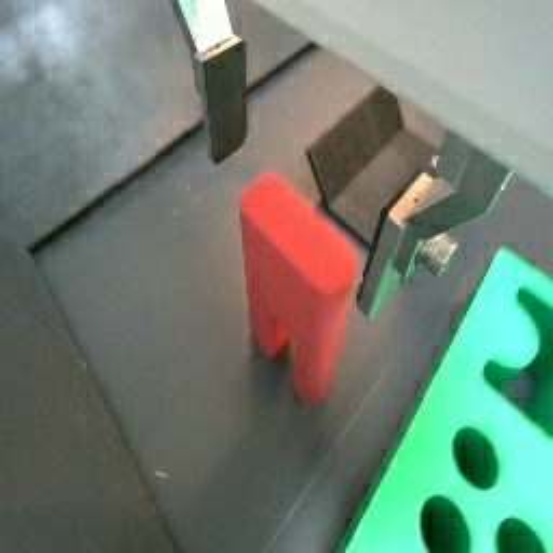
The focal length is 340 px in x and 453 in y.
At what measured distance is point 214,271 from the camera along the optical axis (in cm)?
27.2

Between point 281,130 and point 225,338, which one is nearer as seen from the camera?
point 225,338

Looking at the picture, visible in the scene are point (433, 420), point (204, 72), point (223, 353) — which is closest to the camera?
point (204, 72)

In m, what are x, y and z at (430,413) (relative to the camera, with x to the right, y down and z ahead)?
(0.081, 0.051, 0.169)

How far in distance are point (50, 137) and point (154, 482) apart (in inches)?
8.96

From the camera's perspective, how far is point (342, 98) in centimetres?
37.1

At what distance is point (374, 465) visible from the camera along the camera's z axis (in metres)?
0.206

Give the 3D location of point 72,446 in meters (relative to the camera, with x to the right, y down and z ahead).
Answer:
(-0.109, 0.069, 0.184)

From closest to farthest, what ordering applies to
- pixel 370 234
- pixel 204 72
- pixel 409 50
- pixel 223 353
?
1. pixel 409 50
2. pixel 204 72
3. pixel 223 353
4. pixel 370 234

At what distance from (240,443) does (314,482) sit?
0.048 m

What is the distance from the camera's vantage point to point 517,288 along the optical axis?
0.658 ft

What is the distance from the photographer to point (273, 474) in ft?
0.672

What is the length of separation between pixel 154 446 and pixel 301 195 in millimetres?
194

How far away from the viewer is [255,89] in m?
0.382

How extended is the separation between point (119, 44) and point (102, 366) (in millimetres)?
217

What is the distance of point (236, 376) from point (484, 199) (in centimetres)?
17.7

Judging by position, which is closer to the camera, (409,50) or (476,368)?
(409,50)

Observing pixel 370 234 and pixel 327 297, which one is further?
pixel 370 234

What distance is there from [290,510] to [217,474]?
4.7cm

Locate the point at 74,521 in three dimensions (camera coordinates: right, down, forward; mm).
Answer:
(-93, 87, 159)

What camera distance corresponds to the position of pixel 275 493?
7.87 inches

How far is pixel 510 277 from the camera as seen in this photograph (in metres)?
0.204

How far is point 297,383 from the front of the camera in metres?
0.218
